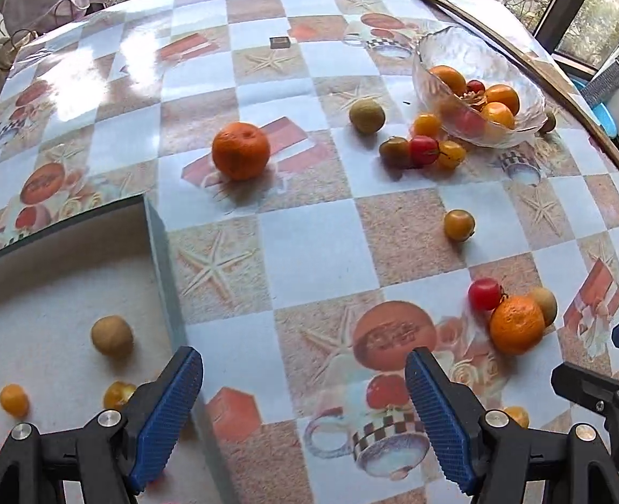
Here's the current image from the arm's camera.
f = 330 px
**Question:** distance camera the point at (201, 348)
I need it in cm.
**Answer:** roughly 17.9 cm

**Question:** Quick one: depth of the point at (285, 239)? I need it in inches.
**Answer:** roughly 8.2 in

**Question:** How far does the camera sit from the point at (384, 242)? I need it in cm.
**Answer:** roughly 21.1 cm

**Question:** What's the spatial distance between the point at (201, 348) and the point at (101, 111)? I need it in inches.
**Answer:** roughly 9.3 in

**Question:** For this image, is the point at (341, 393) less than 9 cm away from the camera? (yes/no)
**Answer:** no

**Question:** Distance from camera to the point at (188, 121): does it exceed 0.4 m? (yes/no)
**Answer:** no

